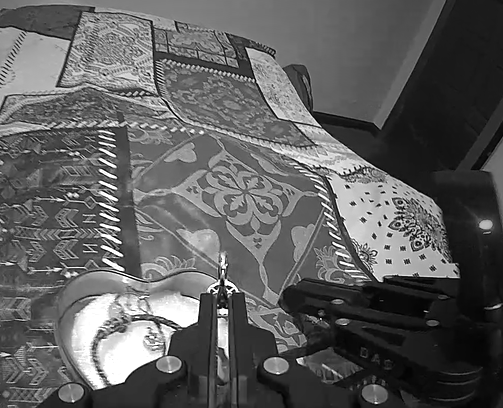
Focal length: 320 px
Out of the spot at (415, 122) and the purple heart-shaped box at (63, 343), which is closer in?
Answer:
the purple heart-shaped box at (63, 343)
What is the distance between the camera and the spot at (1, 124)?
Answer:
10.6 inches
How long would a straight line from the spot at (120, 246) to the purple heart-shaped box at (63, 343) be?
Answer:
3.6 inches
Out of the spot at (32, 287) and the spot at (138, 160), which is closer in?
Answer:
the spot at (32, 287)
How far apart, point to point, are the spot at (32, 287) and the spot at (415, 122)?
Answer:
87.6 inches
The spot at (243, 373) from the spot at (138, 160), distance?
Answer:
8.3 inches
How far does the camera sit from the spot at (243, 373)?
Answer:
3.0 inches
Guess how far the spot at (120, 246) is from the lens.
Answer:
7.9 inches
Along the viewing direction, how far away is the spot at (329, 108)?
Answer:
78.7 inches
